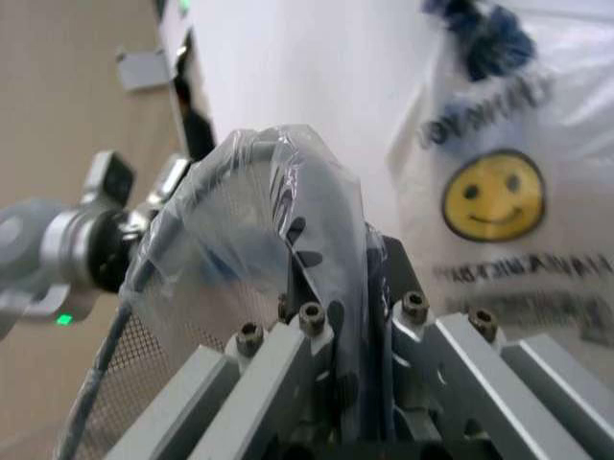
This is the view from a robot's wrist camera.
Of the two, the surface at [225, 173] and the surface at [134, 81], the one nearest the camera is the surface at [225, 173].
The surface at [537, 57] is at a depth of 12.1in.
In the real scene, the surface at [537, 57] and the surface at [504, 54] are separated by 1.2in, point to point.
